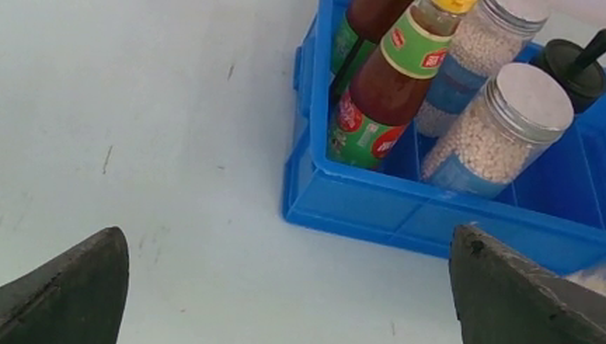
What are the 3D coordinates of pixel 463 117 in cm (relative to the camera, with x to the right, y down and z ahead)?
(10.9, -3.7, 41.1)

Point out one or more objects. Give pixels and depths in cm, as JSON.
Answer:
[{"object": "blue plastic divided tray", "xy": [429, 215], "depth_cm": 43.5}]

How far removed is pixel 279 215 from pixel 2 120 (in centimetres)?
21.1

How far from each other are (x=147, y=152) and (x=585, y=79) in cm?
35.1

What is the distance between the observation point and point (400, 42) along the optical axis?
0.380 m

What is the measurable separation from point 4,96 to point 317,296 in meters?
0.269

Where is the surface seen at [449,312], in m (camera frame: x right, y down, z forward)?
(0.112, 0.108, 0.463)

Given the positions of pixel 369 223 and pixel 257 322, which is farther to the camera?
pixel 369 223

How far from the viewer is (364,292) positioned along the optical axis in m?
0.447

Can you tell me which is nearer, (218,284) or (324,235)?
(218,284)

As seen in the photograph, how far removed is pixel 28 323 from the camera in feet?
0.300

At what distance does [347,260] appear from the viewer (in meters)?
0.457

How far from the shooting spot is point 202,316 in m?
0.396

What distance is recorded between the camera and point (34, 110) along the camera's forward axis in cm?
43.5

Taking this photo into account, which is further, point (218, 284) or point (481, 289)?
point (218, 284)

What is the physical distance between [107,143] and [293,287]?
0.172 meters

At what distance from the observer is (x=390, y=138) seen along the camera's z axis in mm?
433

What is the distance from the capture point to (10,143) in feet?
1.360
